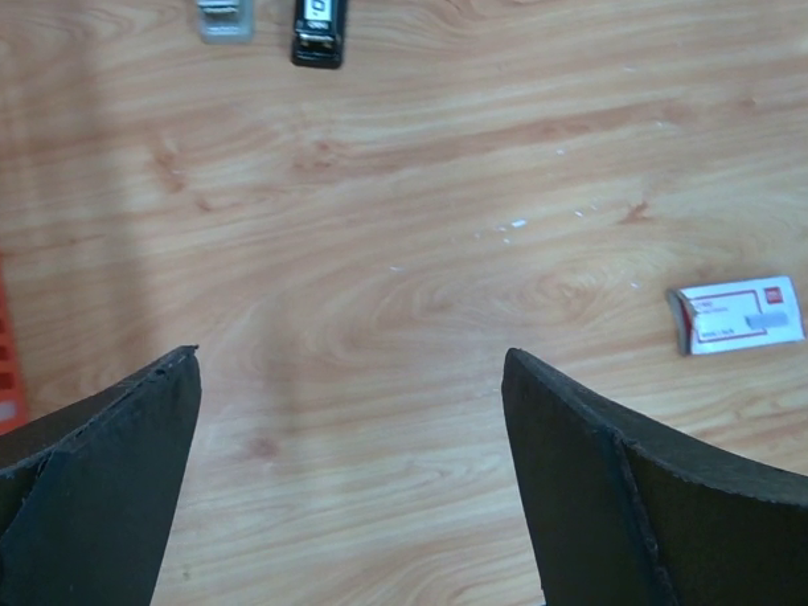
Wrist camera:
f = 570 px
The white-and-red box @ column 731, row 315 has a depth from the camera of 13 inches.
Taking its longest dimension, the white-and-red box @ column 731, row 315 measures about 3 inches.
